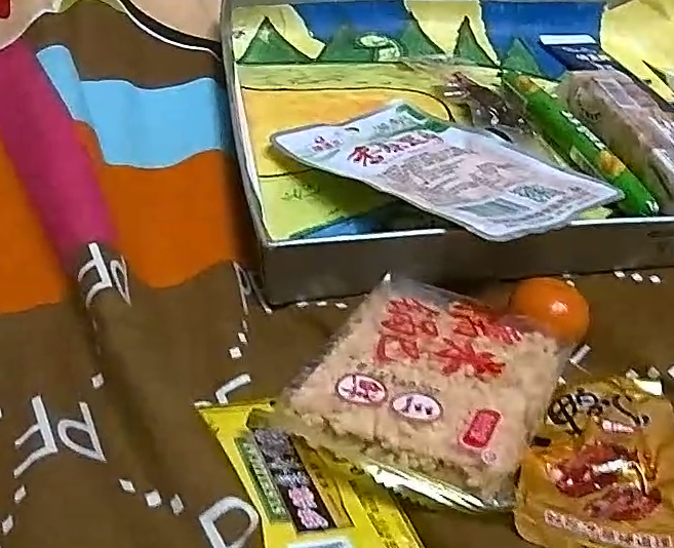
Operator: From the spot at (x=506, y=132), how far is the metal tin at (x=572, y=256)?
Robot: 87 mm
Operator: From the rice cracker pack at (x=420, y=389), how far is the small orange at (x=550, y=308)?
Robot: 83 mm
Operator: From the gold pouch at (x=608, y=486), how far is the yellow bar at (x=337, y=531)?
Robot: 93 mm
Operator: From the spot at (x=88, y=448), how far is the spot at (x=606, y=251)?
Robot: 239 mm
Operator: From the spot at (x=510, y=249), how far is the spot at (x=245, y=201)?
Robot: 120 mm
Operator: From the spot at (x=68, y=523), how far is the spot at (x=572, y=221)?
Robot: 233 mm
